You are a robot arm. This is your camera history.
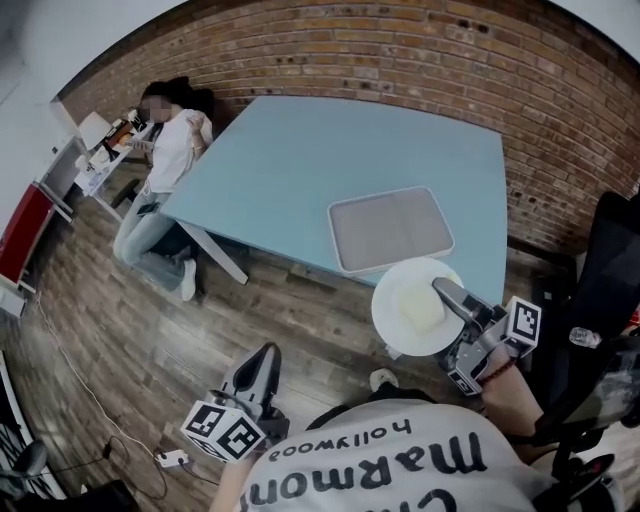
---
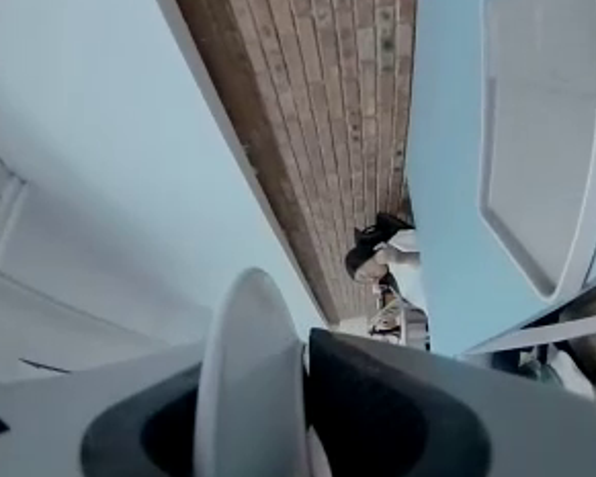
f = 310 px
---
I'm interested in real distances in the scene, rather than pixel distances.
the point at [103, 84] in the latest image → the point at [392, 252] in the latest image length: 1.278 m
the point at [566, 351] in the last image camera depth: 1.011 m
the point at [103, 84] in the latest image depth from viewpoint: 0.826 m
